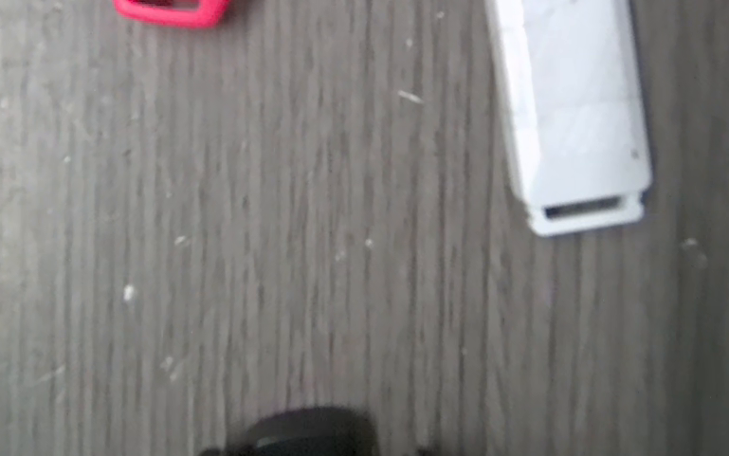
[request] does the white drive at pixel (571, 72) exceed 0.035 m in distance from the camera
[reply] Yes
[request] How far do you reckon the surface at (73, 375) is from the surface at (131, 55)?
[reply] 0.046 m
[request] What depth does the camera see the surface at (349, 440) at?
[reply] 0.096 m
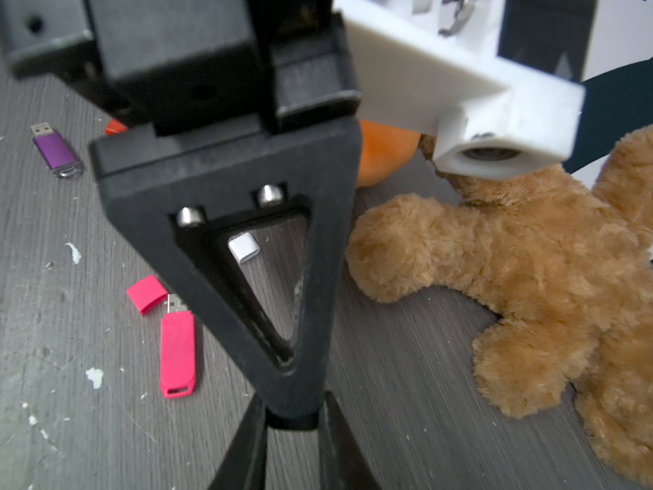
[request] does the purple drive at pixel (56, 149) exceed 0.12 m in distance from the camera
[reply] Yes
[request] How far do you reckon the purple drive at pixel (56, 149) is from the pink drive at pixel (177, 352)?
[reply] 0.173 m
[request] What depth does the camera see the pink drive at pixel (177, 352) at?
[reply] 0.147 m
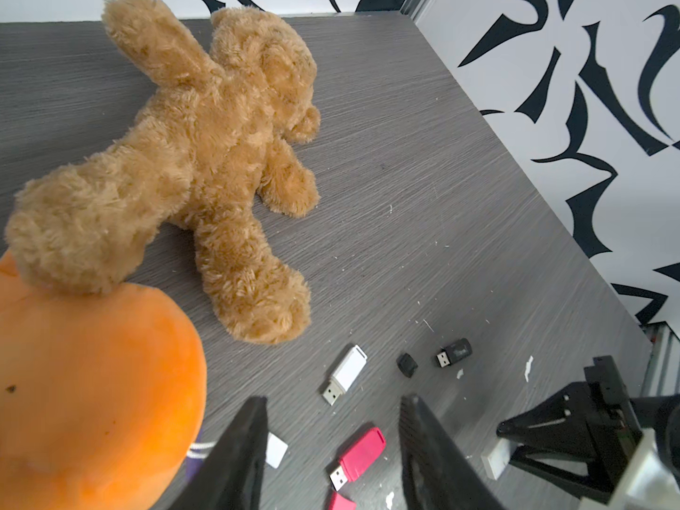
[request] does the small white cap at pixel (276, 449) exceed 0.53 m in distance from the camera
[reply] No
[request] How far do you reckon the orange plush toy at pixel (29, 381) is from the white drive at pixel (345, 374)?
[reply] 0.216 m
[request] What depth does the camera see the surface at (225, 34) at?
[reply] 0.271 m
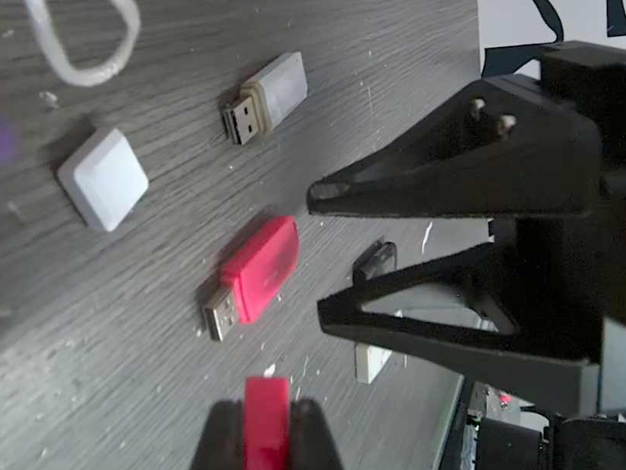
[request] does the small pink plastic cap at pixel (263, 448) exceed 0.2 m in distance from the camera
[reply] No
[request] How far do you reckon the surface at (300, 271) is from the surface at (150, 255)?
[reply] 0.093 m
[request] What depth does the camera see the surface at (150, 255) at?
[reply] 0.140 m
